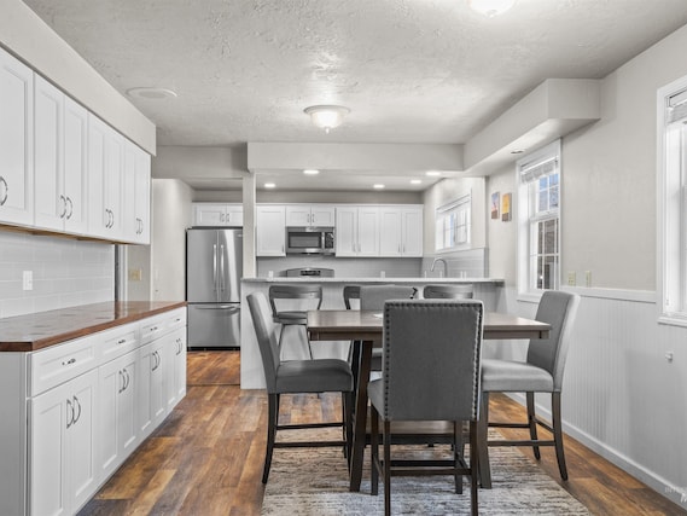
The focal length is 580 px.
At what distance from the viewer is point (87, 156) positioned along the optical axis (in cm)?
339

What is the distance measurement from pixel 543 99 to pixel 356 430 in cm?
238

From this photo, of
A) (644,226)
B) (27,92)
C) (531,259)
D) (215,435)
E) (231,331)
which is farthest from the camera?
(231,331)

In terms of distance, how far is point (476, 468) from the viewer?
253cm

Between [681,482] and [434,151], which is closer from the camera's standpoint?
[681,482]

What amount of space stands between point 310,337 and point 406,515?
0.92 metres

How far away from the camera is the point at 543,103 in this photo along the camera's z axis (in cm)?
374

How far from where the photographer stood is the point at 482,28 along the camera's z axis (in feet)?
9.55

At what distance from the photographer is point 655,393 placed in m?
3.04

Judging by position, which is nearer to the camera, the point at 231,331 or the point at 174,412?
the point at 174,412

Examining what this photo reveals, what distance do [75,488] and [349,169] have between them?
3780 millimetres

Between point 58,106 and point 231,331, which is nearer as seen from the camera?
point 58,106

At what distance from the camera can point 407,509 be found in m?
2.71

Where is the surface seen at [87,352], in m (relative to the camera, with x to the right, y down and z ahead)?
(-1.14, 0.42, 2.57)

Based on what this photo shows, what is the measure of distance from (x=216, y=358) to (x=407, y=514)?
4795 mm

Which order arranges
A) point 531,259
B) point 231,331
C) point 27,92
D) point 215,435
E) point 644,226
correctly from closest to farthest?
point 27,92 < point 644,226 < point 215,435 < point 531,259 < point 231,331

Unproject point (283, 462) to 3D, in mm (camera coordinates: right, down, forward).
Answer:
(-349, 1180, 3354)

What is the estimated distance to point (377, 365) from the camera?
3921mm

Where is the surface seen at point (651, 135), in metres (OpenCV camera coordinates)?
(1.64, -0.65, 3.11)

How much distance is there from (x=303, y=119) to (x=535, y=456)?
2.95 meters

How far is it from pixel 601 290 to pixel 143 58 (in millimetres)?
3067

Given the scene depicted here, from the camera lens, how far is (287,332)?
5381 millimetres

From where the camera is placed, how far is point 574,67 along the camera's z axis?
3.46 meters
